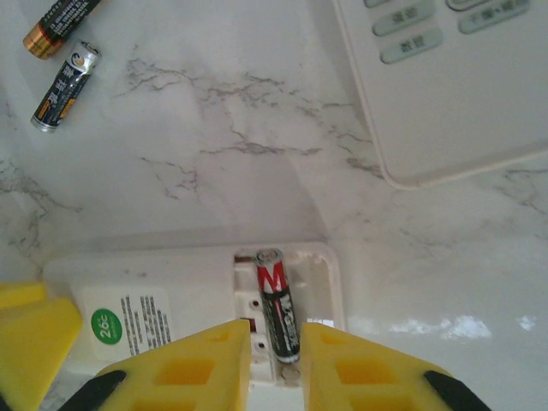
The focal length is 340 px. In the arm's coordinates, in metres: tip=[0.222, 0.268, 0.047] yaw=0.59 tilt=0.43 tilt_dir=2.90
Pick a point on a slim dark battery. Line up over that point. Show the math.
Slim dark battery: pixel (54, 29)
Where the gripper would land: (297, 304)
Error right in the picture ≈ -0.102 m
Error up in the picture ≈ 0.102 m
Picture right, in the arm's axes = (cos(yaw), sin(yaw)) = (cos(0.59), sin(0.59)) = (0.831, 0.556)
Picture up, in the arm's axes = (-sin(yaw), cos(yaw)) = (-0.556, 0.831)
Move = error right × picture right + error up × picture up = -0.102 × (0.831, 0.556) + 0.102 × (-0.556, 0.831) = (-0.141, 0.028) m
New position = tip + move = (0.222, 0.268) + (-0.141, 0.028) = (0.081, 0.296) m
Distance to move = √((-0.141)² + 0.028²) = 0.144 m
Lined up before the move (within 0.02 m)? 0.144 ≥ 0.02, so no
